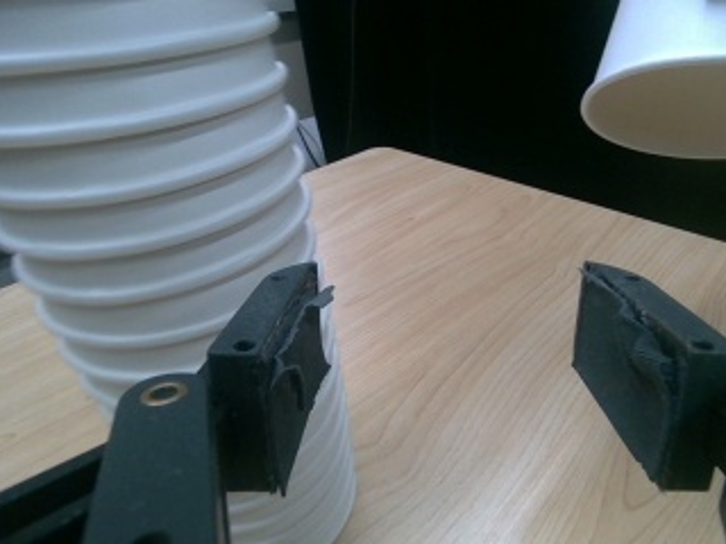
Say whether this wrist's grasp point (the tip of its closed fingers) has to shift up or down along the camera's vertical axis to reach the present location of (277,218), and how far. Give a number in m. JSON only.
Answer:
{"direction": "up", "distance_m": 0.023}

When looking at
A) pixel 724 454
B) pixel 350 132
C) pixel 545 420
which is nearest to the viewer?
pixel 724 454

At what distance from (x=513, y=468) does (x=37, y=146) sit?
0.781ft

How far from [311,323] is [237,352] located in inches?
0.91

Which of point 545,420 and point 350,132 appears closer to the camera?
point 545,420

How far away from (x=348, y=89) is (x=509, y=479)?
54.71 inches

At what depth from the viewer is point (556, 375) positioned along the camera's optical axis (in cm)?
29.7

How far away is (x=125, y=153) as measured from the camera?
0.115m

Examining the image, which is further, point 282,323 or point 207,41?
point 207,41

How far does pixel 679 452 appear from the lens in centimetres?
6.9

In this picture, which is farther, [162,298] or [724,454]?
[162,298]

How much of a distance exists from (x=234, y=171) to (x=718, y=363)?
11.1cm

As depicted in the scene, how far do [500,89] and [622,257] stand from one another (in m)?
0.983

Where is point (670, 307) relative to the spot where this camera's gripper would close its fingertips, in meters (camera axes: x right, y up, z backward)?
(0.033, 0.002, 0.035)

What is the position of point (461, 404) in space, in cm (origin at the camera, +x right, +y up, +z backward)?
(5.8, -7.8, -28.5)

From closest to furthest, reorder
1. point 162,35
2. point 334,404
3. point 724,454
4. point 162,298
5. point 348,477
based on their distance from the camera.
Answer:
point 724,454, point 162,35, point 162,298, point 334,404, point 348,477

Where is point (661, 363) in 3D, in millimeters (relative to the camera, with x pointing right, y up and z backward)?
(45, -14, -70)

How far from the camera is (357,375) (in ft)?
1.027

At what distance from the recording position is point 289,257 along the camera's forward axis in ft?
0.494

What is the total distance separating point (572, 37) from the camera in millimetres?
1035

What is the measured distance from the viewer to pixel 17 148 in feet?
0.372

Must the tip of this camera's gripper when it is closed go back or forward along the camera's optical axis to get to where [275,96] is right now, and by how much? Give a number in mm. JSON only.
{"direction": "forward", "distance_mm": 26}

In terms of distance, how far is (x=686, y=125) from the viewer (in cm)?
17.3

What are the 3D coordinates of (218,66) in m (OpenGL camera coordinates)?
(-0.034, 0.049, -0.120)

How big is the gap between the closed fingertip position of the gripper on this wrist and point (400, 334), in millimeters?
233

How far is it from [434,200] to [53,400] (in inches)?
14.45

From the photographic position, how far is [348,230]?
0.477 metres
